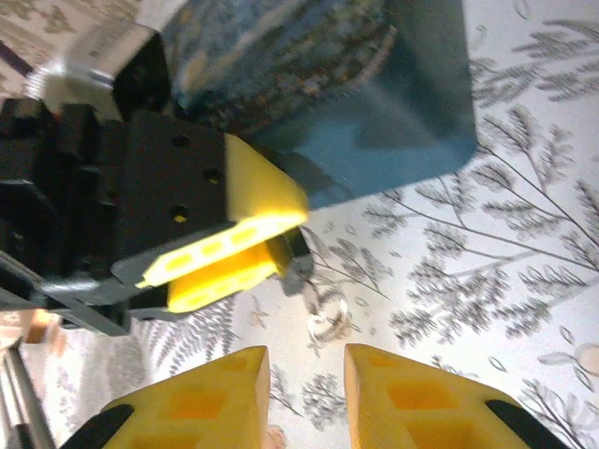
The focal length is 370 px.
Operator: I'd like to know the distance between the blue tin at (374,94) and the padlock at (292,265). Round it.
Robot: My estimate is 7 cm.
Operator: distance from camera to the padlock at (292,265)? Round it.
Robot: Roughly 14 cm from the viewpoint.
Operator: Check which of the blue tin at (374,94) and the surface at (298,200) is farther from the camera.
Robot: I'd go with the surface at (298,200).
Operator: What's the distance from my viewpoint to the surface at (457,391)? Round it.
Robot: About 7 cm from the camera.
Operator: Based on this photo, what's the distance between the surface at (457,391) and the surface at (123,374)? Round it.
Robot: That's roughly 32 cm.
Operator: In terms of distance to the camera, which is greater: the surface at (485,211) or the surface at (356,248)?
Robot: The surface at (356,248).
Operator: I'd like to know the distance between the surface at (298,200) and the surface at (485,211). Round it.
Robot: I'd say 7 cm.
